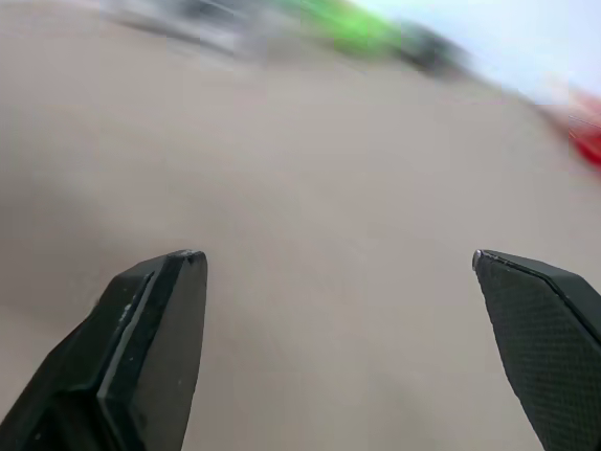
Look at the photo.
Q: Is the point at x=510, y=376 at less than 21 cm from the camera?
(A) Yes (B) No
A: A
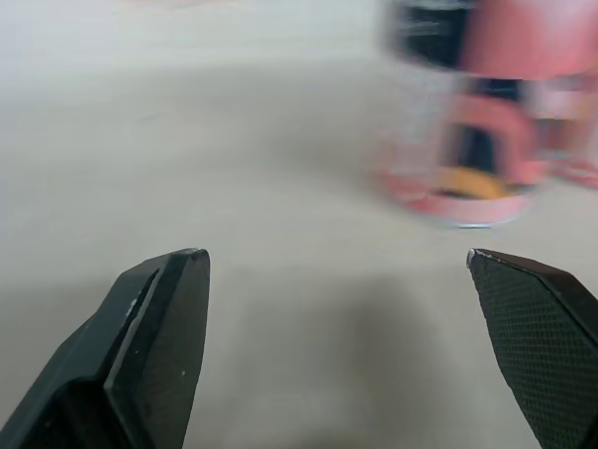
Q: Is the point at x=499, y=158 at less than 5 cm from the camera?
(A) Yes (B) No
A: B
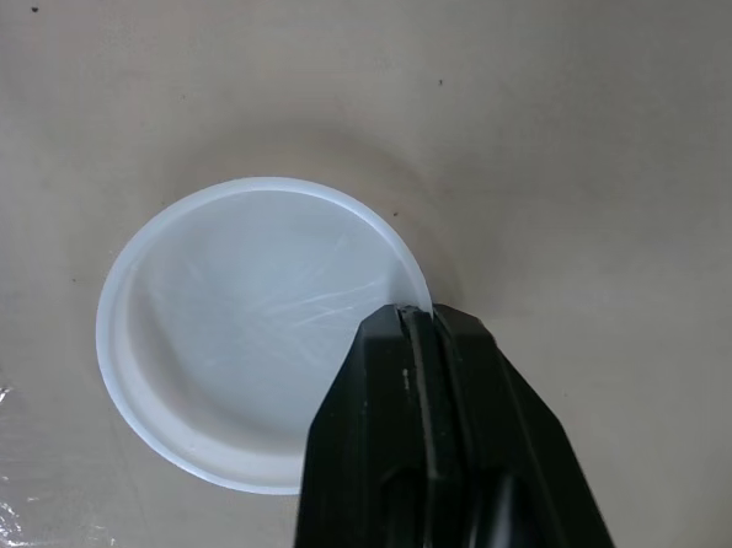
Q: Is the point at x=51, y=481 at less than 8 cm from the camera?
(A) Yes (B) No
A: B
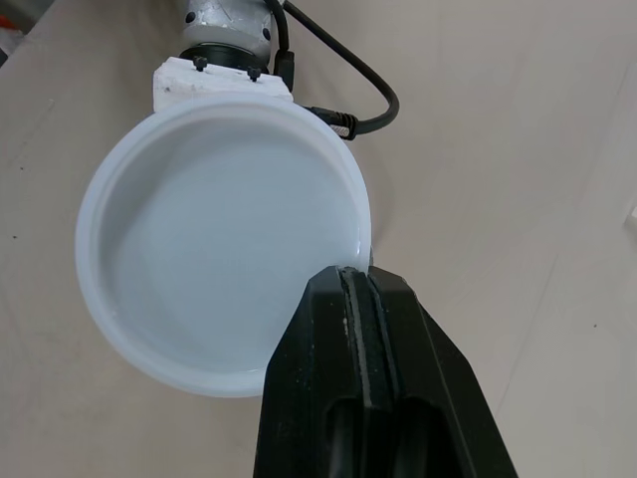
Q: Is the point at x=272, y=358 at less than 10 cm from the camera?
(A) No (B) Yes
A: B
